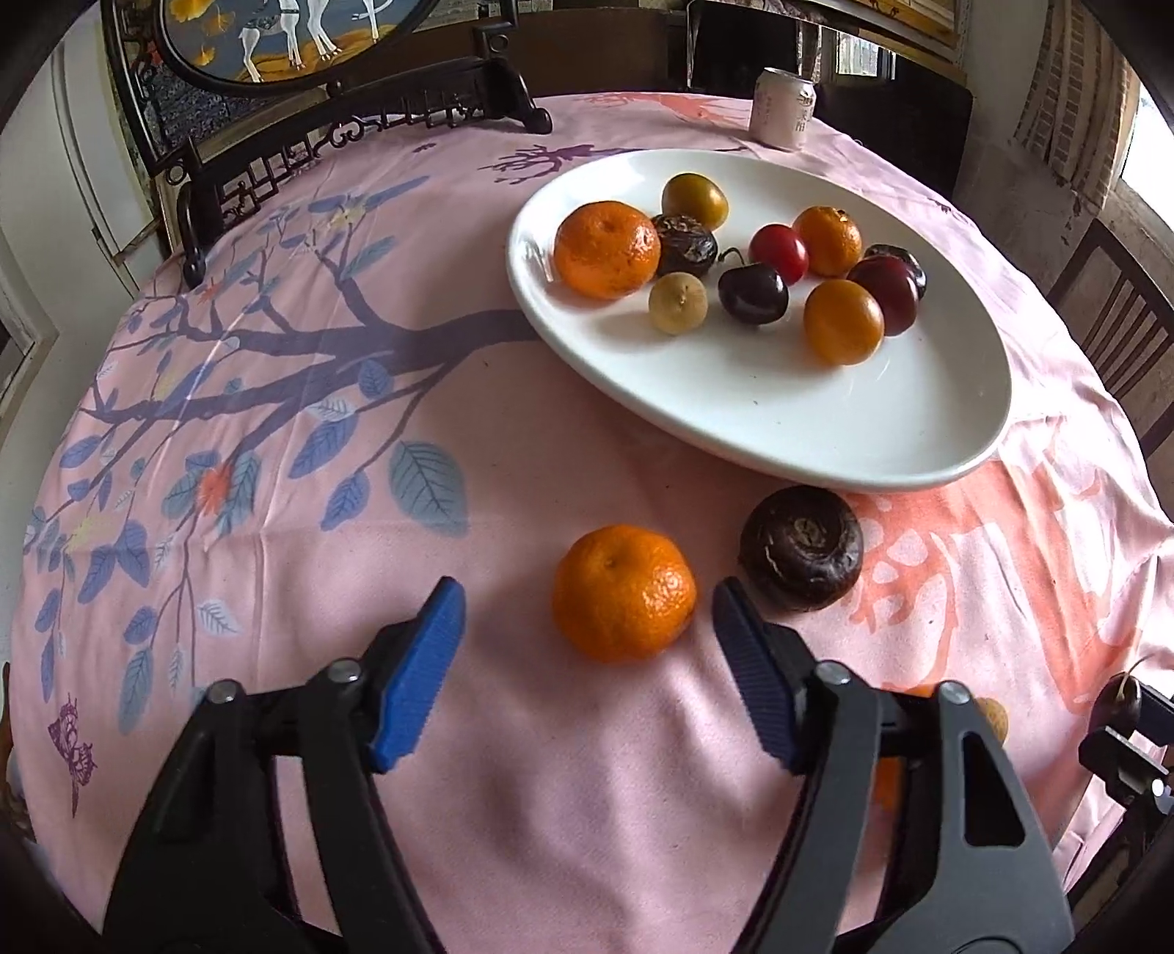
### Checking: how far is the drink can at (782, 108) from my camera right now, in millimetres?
I'd say 315 millimetres.

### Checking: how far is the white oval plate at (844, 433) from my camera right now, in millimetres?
I'd say 154 millimetres.

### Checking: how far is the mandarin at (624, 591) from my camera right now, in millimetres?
I'd say 105 millimetres.

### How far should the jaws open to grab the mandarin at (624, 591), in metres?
Best guess: 0.037 metres.

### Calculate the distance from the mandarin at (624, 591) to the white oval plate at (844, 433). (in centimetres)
That's roughly 11.2 centimetres.

